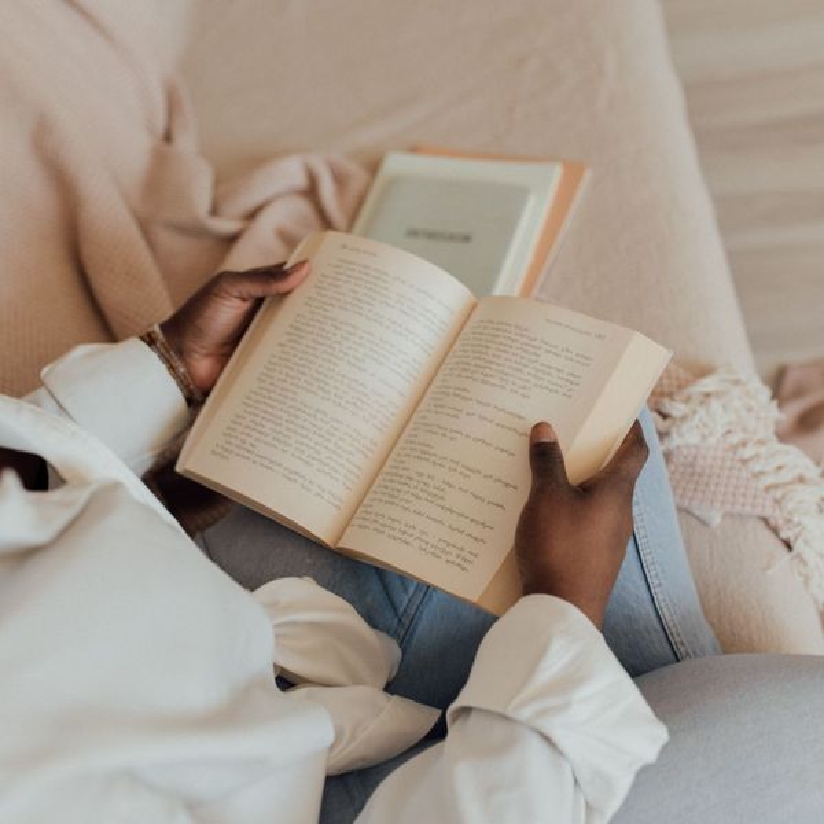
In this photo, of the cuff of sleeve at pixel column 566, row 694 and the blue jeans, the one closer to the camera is the cuff of sleeve.
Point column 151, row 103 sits 1341 mm from the camera.
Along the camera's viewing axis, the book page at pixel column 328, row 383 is 1012 mm out.
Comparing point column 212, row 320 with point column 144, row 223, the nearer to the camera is point column 212, row 320.
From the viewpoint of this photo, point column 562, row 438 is 950 mm away.
